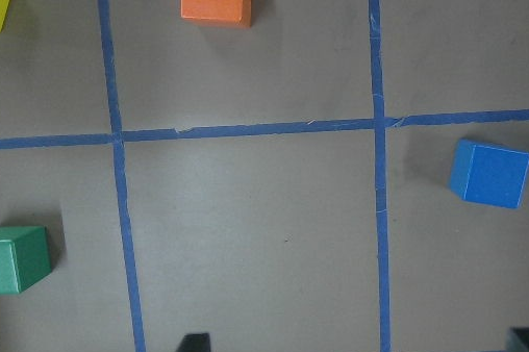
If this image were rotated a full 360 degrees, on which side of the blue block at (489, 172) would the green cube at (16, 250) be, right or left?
left
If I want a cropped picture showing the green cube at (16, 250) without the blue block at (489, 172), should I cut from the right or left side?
right
